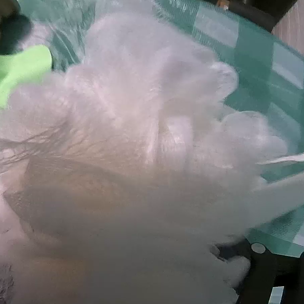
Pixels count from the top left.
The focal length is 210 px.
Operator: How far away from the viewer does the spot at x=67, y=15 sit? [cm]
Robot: 13.3
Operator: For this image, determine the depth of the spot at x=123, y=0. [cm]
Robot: 13.4
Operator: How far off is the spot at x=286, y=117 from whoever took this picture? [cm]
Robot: 13.6
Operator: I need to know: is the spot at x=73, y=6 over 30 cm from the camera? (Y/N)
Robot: N
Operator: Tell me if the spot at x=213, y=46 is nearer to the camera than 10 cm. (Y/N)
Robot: N
